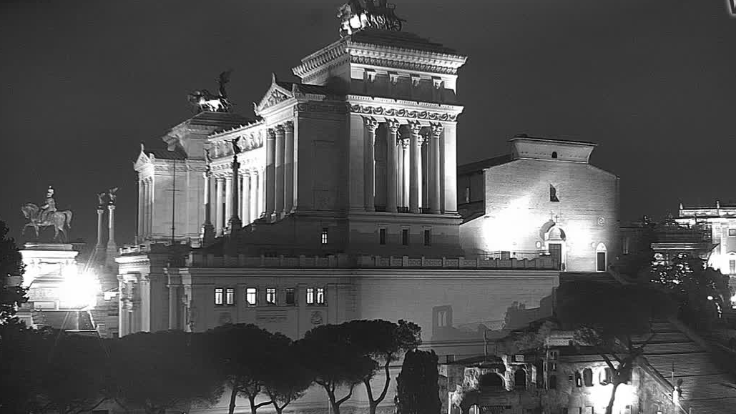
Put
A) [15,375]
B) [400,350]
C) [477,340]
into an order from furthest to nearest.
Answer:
[477,340] → [400,350] → [15,375]

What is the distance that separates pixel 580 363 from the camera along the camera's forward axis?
2811 inches

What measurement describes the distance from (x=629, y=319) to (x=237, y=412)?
28.2m

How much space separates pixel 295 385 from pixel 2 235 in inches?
1059

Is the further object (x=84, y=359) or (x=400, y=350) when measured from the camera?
(x=400, y=350)

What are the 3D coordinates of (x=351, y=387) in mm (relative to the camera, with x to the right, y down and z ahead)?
(-948, 10400, 55766)

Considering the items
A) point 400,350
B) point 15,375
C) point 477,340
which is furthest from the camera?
point 477,340

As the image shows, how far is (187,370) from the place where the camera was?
51649mm

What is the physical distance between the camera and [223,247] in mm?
76577

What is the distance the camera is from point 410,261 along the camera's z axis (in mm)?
76677

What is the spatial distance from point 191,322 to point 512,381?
2353 cm

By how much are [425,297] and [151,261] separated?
849 inches

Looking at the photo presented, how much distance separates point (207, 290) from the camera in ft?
228

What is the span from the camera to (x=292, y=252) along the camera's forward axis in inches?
3072

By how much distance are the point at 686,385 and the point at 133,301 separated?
145ft

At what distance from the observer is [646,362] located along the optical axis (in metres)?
72.8

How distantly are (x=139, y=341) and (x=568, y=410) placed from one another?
32758mm

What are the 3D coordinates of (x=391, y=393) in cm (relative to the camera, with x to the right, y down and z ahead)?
(178, 1409, 7284)

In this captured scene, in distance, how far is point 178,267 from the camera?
231 feet

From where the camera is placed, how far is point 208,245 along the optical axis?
79.3 metres

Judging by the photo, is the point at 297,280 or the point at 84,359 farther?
the point at 297,280

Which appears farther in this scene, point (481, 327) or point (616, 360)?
point (481, 327)

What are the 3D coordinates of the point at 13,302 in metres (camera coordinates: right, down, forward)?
(-23.83, 6.45, 65.75)
